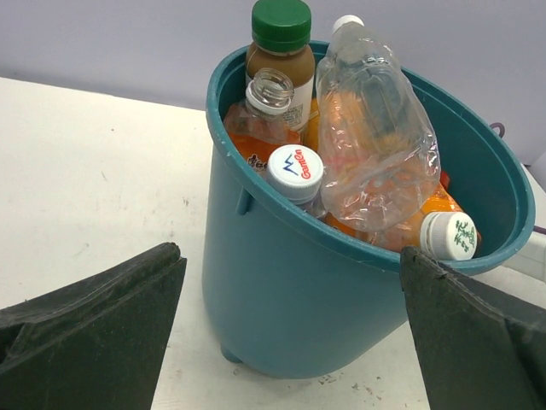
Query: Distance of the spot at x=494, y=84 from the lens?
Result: Estimated at 70.8 cm.
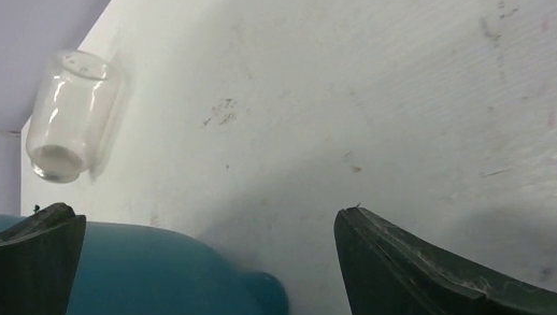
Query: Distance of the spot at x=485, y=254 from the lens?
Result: Estimated at 18.0 cm.
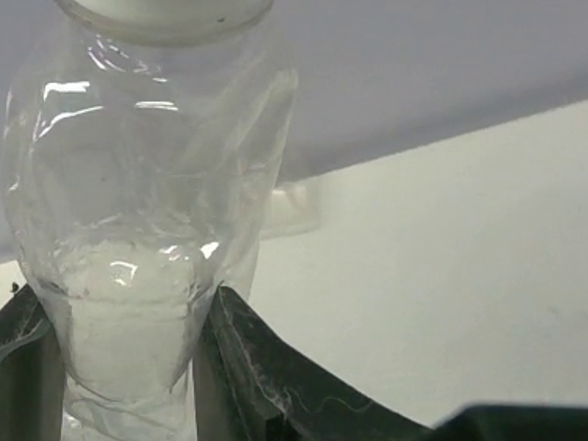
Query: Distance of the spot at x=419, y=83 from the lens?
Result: Estimated at 56.2 cm.
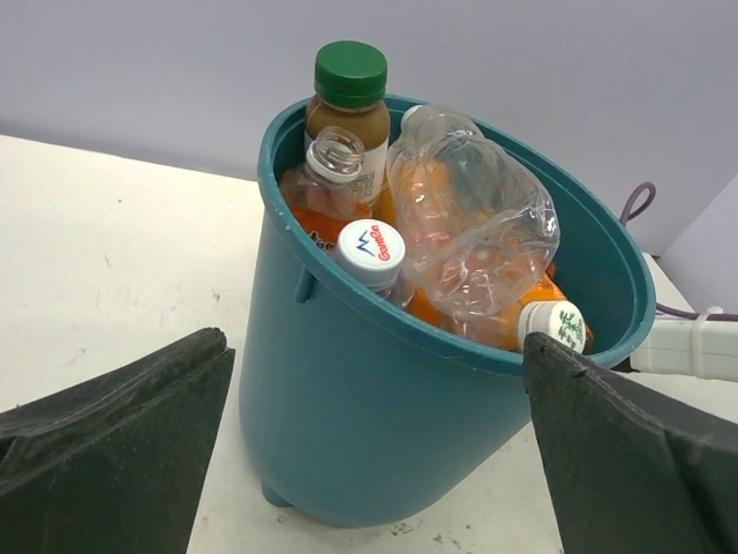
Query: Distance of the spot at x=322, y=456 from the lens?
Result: Estimated at 29.9 cm.
